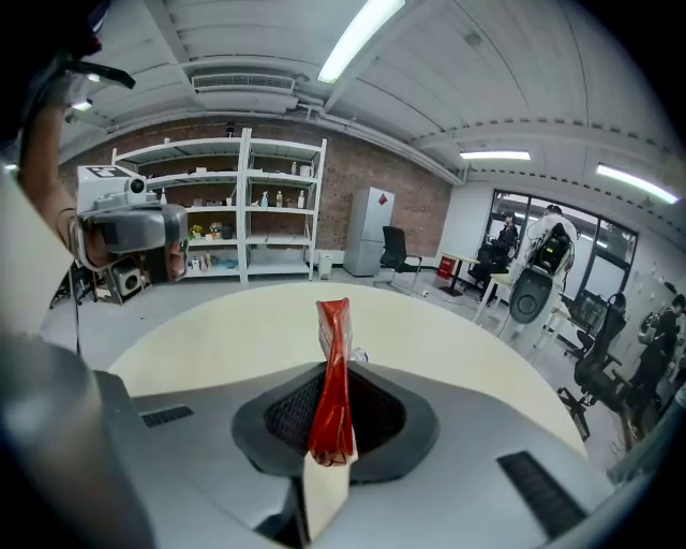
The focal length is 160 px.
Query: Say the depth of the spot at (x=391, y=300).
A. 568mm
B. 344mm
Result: A
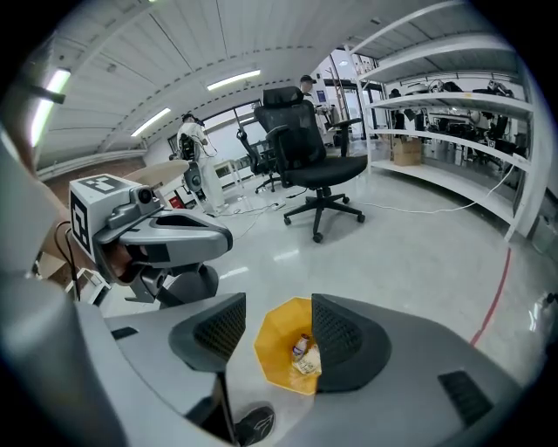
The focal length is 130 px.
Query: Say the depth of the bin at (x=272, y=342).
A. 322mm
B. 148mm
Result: A
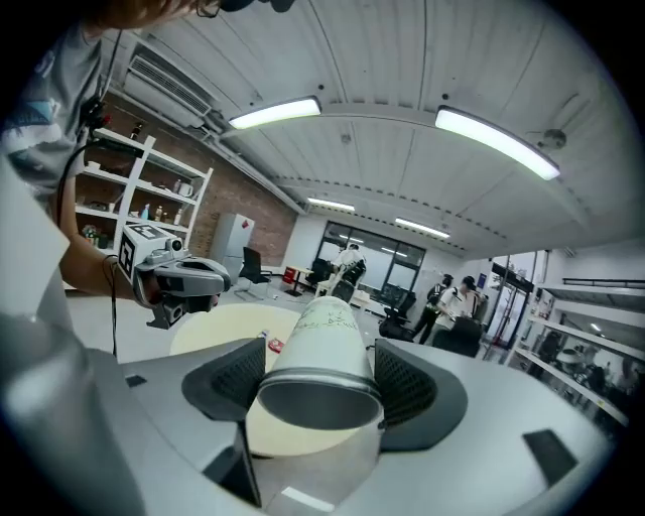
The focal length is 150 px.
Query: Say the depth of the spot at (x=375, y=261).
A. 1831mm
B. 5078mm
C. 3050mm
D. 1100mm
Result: B
